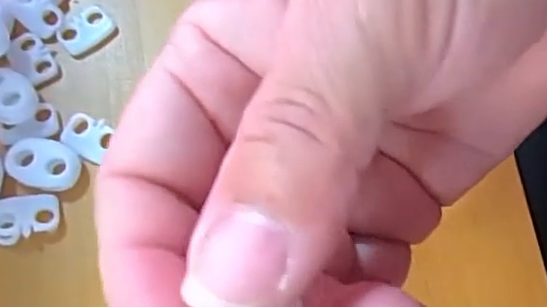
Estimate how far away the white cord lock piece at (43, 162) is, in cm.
19.7
